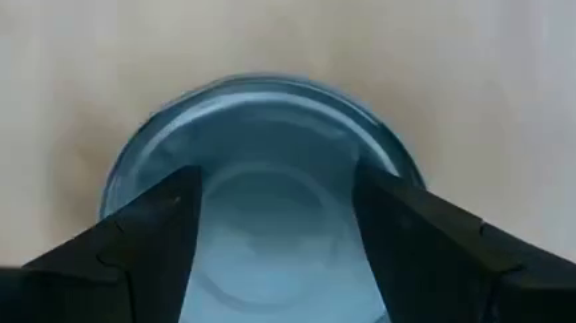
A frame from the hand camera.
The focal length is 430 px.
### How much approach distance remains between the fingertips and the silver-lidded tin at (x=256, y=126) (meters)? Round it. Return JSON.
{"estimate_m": 0.01}

